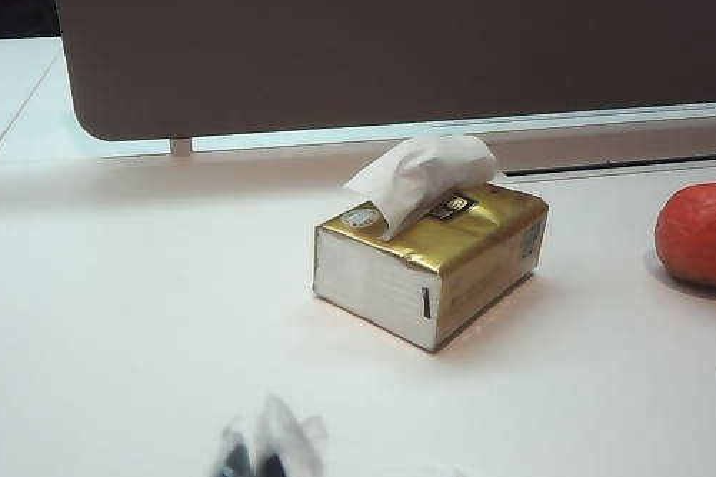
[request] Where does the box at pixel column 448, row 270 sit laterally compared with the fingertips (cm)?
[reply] 8.2 to the right
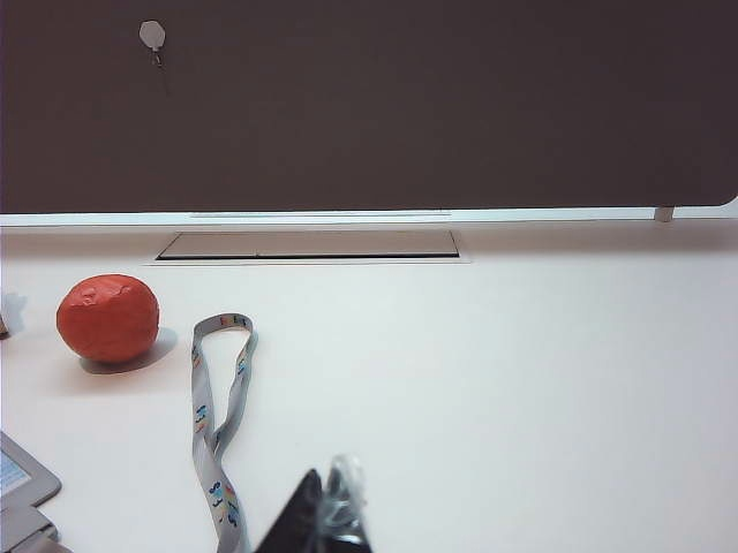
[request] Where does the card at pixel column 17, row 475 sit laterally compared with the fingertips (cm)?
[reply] 21.0 to the left
